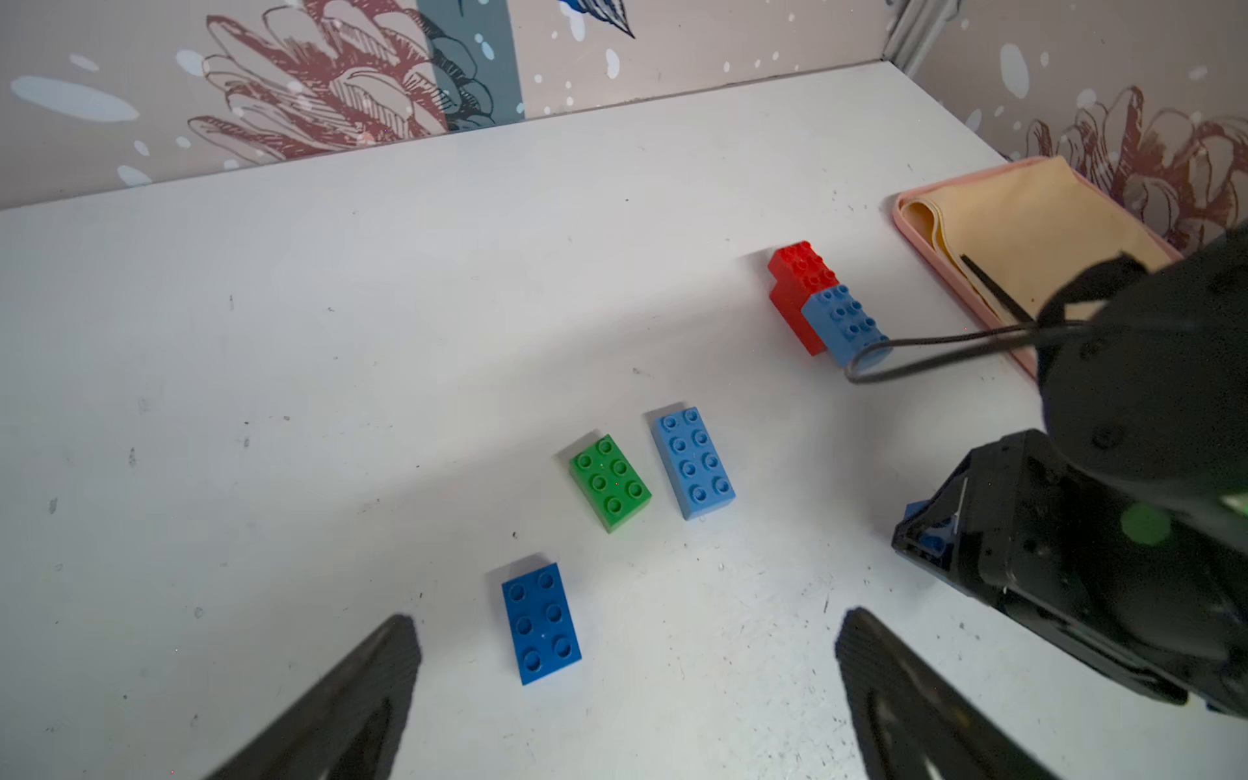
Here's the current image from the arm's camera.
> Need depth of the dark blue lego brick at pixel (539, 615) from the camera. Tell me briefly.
Roughly 23.5 cm.
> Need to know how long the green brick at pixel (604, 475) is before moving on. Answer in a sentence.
I'd say 4.8 cm.
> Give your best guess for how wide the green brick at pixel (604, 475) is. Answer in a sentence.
I'd estimate 3.3 cm.
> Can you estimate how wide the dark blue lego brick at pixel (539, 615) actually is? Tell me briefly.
3.2 cm or so.
